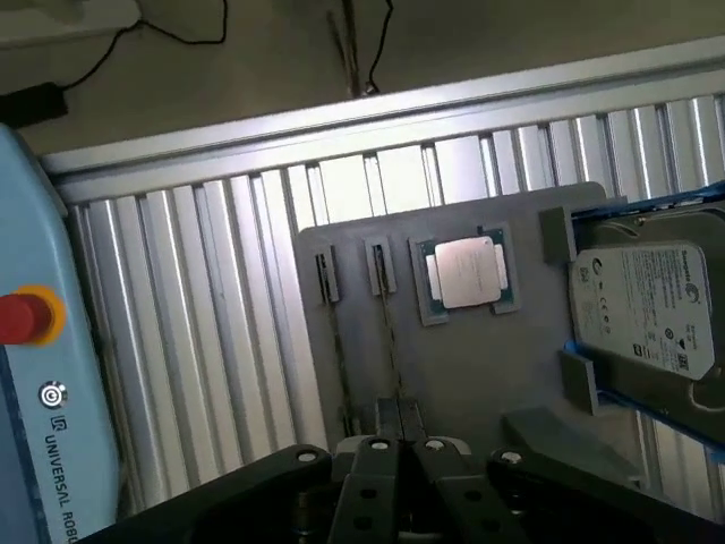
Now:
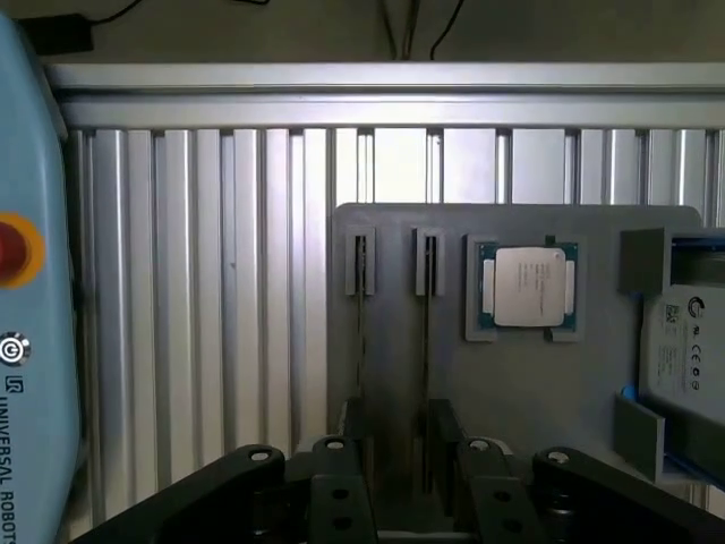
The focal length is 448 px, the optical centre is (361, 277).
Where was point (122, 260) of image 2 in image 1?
[129, 307]
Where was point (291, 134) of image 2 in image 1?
[251, 178]
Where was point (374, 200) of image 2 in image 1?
[329, 221]
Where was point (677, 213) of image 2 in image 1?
[583, 189]
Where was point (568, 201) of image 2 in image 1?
[493, 193]
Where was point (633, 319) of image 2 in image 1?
[562, 283]
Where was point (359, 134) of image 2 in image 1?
[308, 168]
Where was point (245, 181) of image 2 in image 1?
[219, 224]
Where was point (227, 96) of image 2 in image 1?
[192, 156]
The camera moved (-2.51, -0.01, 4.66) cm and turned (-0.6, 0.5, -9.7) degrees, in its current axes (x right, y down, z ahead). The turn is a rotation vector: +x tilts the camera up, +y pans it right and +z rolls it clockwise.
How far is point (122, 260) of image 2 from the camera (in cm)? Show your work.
Match in image 1: (129, 307)
Lens distortion: small
Corrected for the turn = (129, 307) rotated by (0.6, -0.5, 9.7) degrees = (123, 262)
Disparity in y = 262 − 260 = 2 px, too small to triangulate
Depth by eye ≈ 26.2 cm
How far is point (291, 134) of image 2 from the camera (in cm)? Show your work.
Match in image 1: (251, 178)
Lens distortion: small
Corrected for the turn = (251, 178) rotated by (0.6, -0.5, 9.7) degrees = (265, 155)
Disparity in x = 265 − 291 = -26 px
Pixels from centre = 265 − 361 = -96 px
Depth = (focal length × move right − pixels from centre × move ahead) / disparity = (448 × (-2.51) − (-96) × 4.66) / (-26) = (-1124.48 − (-447.36)) / (-26) = -677.12 / (-26) = 26.0 cm
